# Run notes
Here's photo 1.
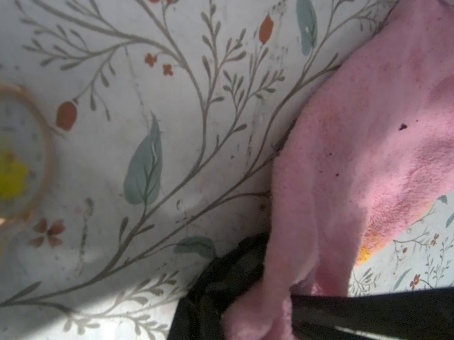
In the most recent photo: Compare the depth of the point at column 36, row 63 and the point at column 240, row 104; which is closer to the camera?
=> the point at column 36, row 63
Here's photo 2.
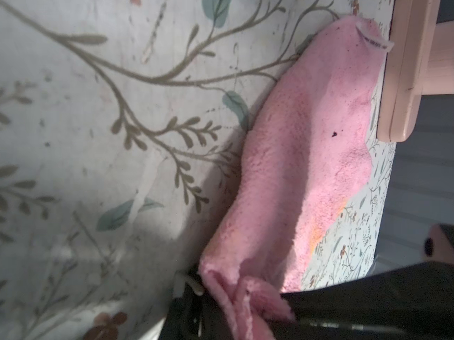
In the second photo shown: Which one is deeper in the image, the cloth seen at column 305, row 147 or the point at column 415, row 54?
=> the point at column 415, row 54
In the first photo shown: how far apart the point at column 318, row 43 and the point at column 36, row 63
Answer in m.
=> 0.119 m
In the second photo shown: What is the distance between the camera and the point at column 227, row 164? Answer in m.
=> 0.111 m
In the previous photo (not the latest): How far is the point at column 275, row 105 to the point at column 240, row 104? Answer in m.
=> 0.021 m
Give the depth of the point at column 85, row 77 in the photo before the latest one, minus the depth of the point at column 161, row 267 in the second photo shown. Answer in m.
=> -0.020 m
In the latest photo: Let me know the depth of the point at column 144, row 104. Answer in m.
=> 0.073 m
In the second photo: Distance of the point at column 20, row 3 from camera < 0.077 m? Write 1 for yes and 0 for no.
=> 1
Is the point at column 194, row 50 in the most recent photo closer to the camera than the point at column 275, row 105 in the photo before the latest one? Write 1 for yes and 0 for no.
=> 1
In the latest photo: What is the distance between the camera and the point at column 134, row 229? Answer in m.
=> 0.077 m
